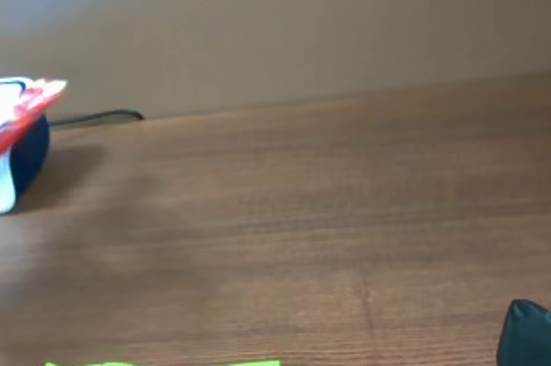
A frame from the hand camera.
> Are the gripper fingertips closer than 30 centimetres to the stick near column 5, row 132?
No
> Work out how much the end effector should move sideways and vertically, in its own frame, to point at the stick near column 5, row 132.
20.0 centimetres to the left; 13.9 centimetres down
